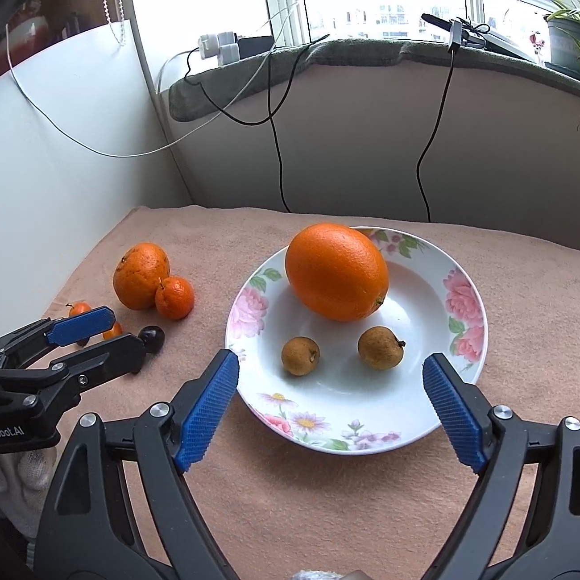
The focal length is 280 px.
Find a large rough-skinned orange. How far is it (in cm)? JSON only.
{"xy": [338, 275], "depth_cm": 17.1}
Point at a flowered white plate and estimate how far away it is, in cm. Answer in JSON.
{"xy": [348, 408], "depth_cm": 15.6}
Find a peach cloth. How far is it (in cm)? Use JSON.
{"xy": [271, 500], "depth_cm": 12.6}
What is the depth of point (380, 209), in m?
0.429
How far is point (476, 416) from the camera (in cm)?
6.8
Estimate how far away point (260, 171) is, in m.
0.442
